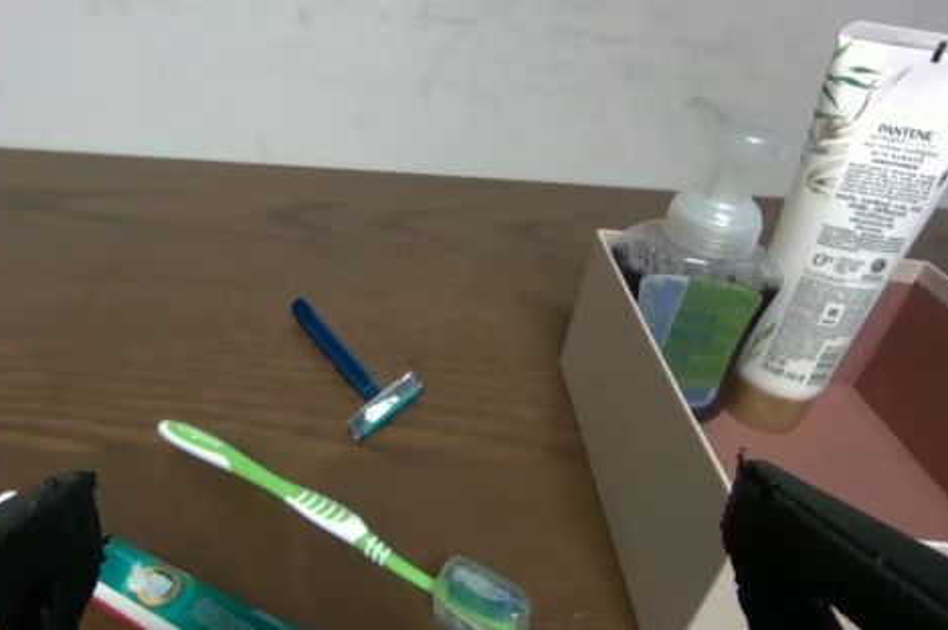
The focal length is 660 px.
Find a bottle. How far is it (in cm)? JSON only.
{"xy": [704, 277], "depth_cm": 30.6}
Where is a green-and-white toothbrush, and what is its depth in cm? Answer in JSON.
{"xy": [480, 600], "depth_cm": 24.0}
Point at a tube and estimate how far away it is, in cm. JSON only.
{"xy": [918, 85], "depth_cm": 27.7}
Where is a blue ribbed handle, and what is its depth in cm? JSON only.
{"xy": [340, 356], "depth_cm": 36.9}
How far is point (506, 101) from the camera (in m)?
0.592
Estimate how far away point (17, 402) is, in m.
0.325
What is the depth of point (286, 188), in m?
0.569
